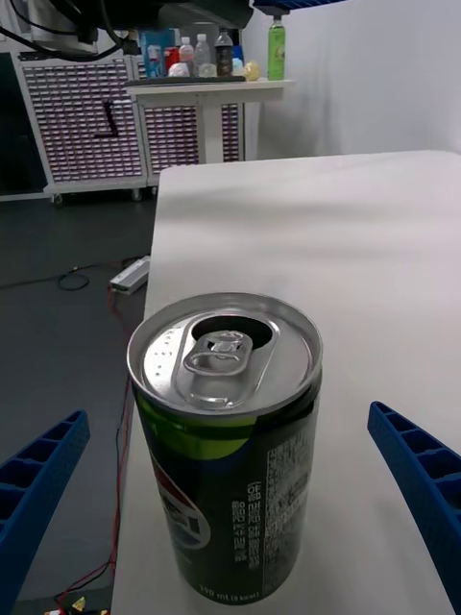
(1) Depth reading at pixel (395, 442)?
Solution: Depth: 12.4 cm.
(2) Calculate the distance from pixel (395, 442) to the white stand carrying bottles near (209, 92).
Solution: My estimate is 149.8 cm.
(3) Not the pixel distance, the real one: how far is pixel (26, 232) from pixel (316, 257)?
Solution: Approximately 297.5 cm.
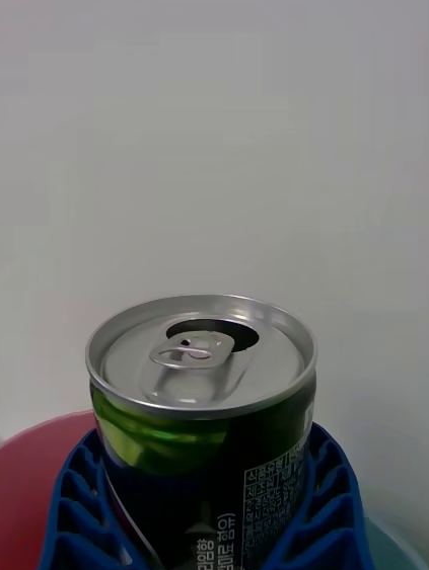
(4) Depth reading at pixel (60, 197)?
Solution: Depth: 33.2 cm.
(5) Calculate the distance from pixel (85, 247) to pixel (71, 134).
Solution: My estimate is 9.3 cm.
(6) Not the pixel distance, the real one: how far is pixel (60, 197) from pixel (67, 239)?
Solution: Approximately 3.8 cm.
